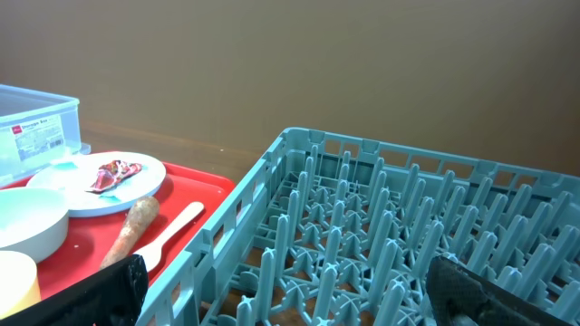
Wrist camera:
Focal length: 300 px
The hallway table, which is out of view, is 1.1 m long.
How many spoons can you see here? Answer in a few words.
Just one spoon
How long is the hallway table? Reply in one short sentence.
The hallway table is 1.1 m long.
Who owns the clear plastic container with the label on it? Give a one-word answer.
Unknown
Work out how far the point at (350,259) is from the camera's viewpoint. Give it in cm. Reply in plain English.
Roughly 35.9 cm from the viewpoint.
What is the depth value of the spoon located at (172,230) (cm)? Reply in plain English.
Maybe 37.7 cm.
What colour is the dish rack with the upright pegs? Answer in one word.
Teal
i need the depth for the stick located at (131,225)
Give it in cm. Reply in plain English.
Around 35.4 cm.
